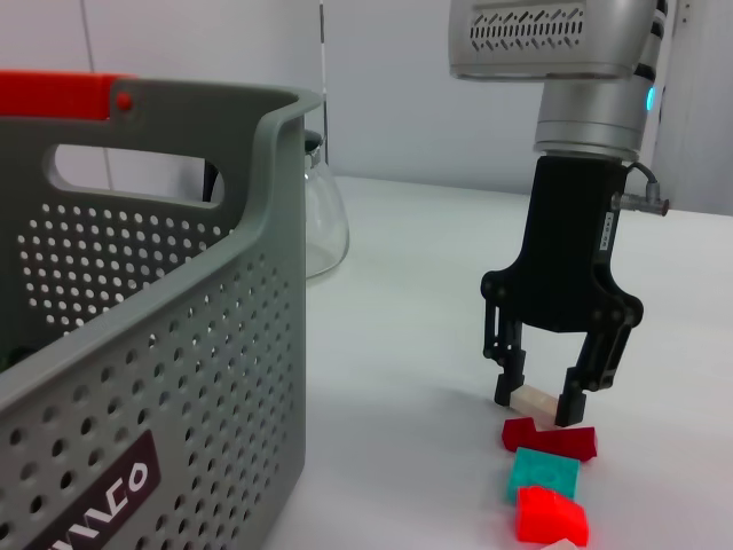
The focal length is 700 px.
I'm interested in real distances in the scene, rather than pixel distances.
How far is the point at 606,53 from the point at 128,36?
1.278ft

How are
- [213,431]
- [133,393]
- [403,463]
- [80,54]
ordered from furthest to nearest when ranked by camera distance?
[80,54], [403,463], [213,431], [133,393]

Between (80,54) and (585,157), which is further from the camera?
(80,54)

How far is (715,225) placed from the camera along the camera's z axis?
70.9 cm

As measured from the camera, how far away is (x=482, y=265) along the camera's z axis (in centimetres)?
62.1

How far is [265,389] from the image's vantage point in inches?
11.39

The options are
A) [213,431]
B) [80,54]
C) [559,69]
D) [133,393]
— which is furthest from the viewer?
[80,54]

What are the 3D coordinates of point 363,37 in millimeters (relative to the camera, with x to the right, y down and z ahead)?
(6, -285, 822)

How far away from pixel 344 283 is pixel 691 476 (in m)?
0.307

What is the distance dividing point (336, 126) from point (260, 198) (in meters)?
0.647

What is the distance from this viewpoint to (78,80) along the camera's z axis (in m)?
0.363

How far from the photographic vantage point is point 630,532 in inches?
12.96

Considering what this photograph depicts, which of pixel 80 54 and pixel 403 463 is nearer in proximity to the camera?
pixel 403 463

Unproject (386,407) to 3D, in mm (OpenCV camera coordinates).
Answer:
(17, 77, 423)

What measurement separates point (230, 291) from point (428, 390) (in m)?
0.221

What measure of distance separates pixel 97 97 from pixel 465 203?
493mm

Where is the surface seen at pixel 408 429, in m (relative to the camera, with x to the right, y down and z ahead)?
(0.029, 0.086, 0.404)

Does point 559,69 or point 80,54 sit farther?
point 80,54

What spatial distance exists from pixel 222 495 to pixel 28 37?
354 mm

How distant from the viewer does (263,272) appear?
0.895 ft

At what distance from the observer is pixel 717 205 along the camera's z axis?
0.801 meters

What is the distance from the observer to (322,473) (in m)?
0.369

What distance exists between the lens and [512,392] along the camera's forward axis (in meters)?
0.415
